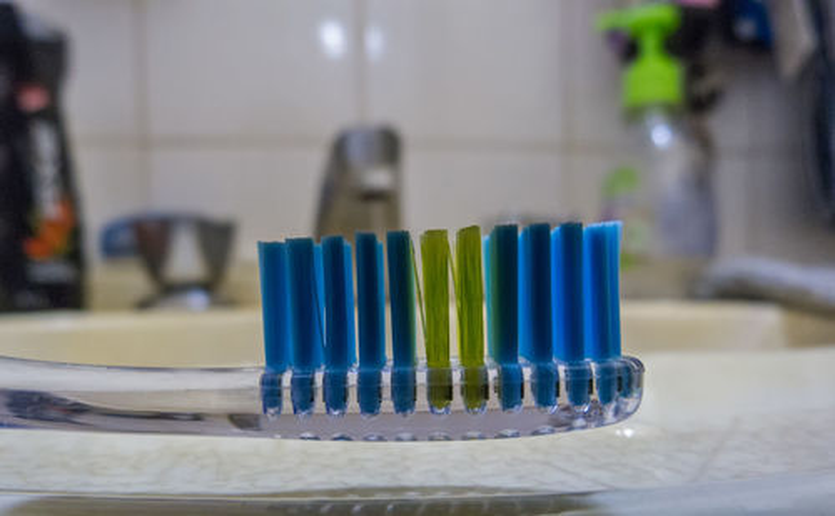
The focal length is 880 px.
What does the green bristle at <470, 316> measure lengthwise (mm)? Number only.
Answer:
15
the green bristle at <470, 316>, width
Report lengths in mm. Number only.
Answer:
2
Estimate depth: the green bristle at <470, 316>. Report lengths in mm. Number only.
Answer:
72
